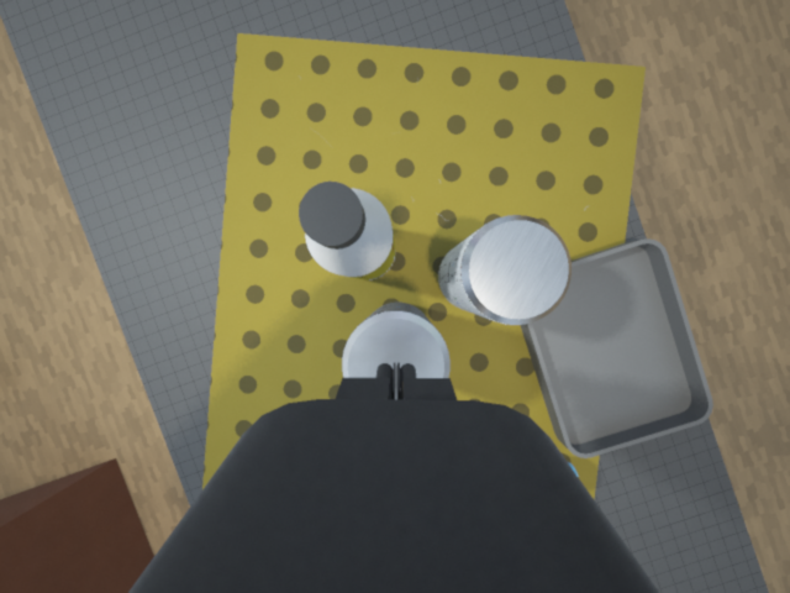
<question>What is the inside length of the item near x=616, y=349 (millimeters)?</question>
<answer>169</answer>
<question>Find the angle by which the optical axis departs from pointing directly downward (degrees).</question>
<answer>2</answer>
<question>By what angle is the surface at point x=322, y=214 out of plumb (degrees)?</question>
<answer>90</answer>
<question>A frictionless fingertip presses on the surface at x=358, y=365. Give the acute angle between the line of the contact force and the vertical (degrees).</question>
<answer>0</answer>
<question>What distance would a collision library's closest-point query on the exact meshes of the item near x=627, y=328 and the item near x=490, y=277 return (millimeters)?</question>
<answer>8</answer>
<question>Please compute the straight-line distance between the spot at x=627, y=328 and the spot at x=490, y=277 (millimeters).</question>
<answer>208</answer>
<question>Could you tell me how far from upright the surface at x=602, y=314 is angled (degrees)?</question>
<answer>90</answer>
